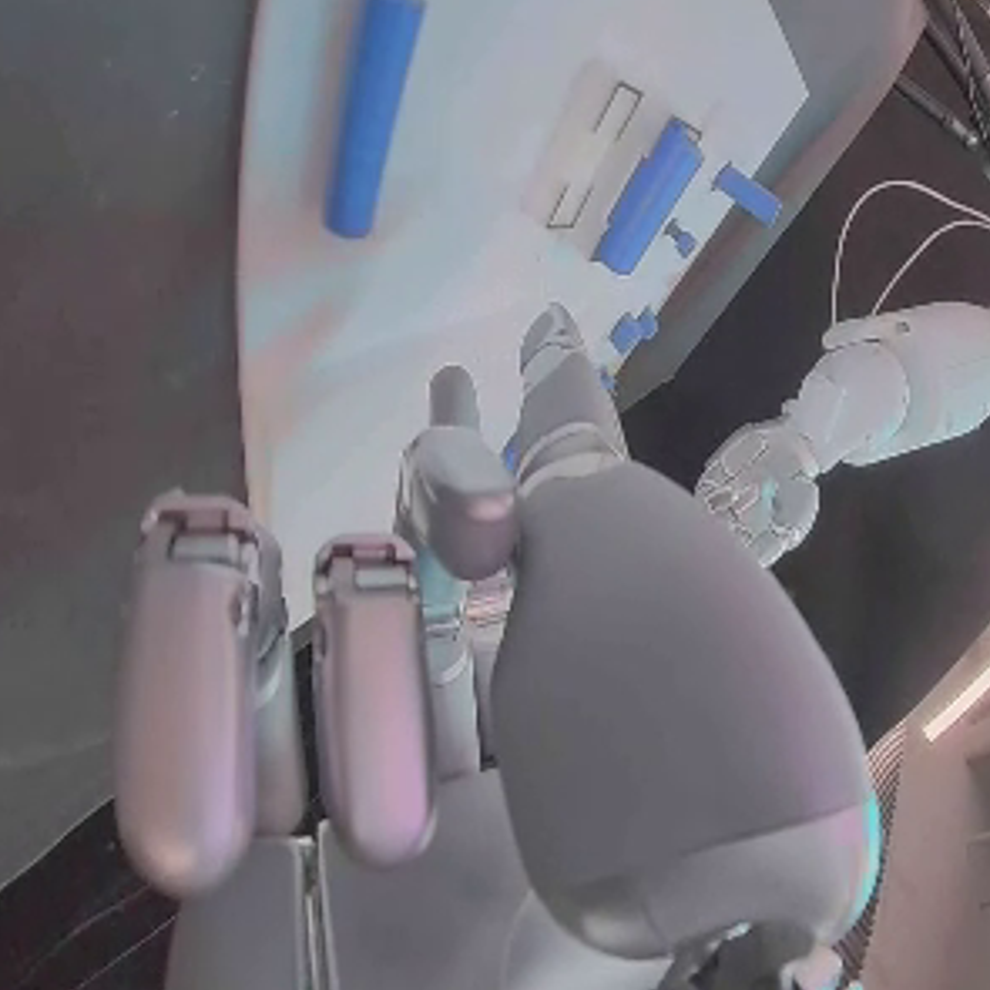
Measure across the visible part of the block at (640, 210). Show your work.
Physical size ≈ 6.5 cm
Opposite edges: (606, 266), (693, 127)
Size in pixels = sqrt((693 - 606)^2 + (266 - 127)^2) = 164 px
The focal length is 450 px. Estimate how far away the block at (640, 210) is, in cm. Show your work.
Distance = focal length * physical size / size in pixels = 450 * 6.5 / 164 = 17.8 cm
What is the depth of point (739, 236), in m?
0.456
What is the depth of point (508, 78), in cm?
11.6
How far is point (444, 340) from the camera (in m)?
0.201
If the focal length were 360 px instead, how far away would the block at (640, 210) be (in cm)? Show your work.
Distance = focal length * physical size / size in pixels = 360 * 6.5 / 164 = 14.3 cm
